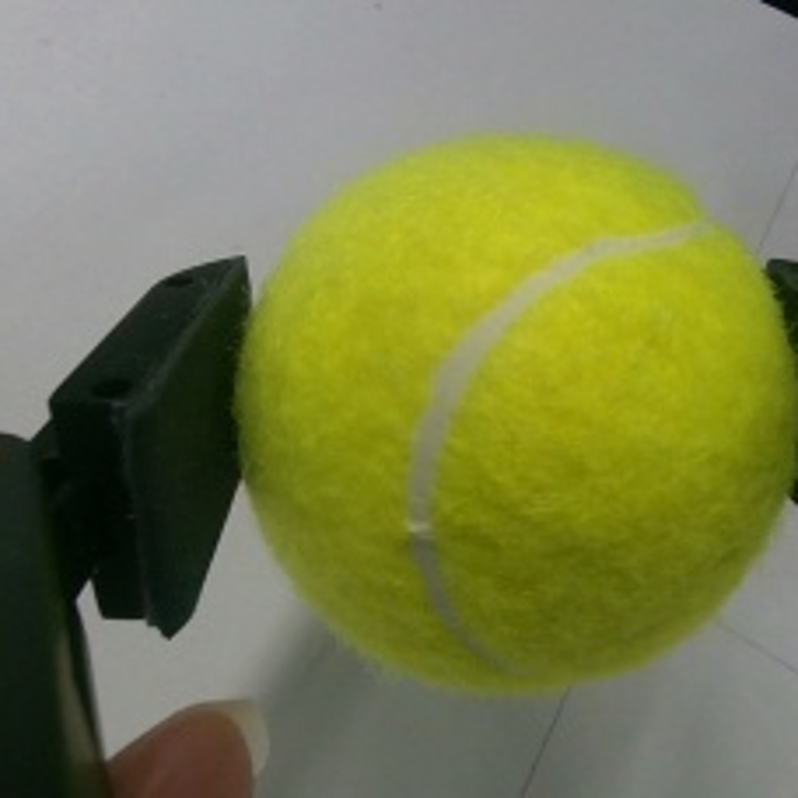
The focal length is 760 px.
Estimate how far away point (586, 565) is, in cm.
7.9
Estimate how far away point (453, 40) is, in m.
0.258
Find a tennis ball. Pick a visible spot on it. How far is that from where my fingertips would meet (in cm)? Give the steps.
Where the fingertips would meet: at (487, 345), depth ≈ 10.8 cm
Tennis ball: at (519, 404), depth ≈ 7.6 cm
Forward = object depth − fingertip depth = 7.6 − 10.8 = -3.2 cm
Right of the fingertips ≈ 0.2 cm
Down from the fingertips ≈ 0.7 cm
Total distance = √(forward² + right² + down²) = √((-3.2)² + 0.2² + 0.7²) = 3.3 cm
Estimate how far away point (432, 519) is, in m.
0.079
